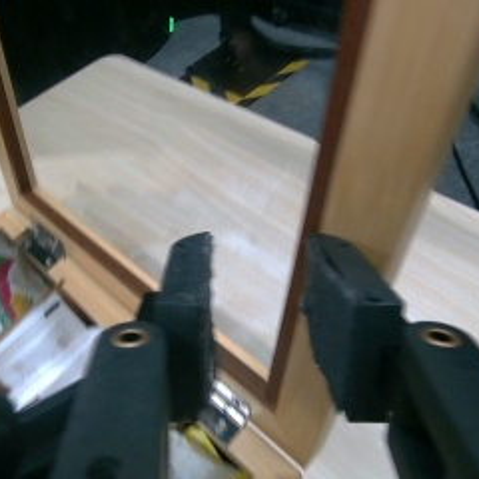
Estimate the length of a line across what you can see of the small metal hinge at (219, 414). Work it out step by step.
Actual span ≈ 1.8 cm
Opposite edges: (208, 427), (236, 396)
Span in the image = √((236 − 208)² + (427 − 396)²) = 42 px
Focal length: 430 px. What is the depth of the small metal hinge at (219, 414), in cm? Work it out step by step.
Distance = focal length × actual span / span in the image = 430 × 1.8 / 42 = 18.4 cm
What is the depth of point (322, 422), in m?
0.143
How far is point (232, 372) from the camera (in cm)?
17.1
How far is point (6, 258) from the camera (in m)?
0.260
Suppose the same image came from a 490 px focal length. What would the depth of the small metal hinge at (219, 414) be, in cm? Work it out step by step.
Distance = focal length × actual span / span in the image = 490 × 1.8 / 42 = 21.0 cm
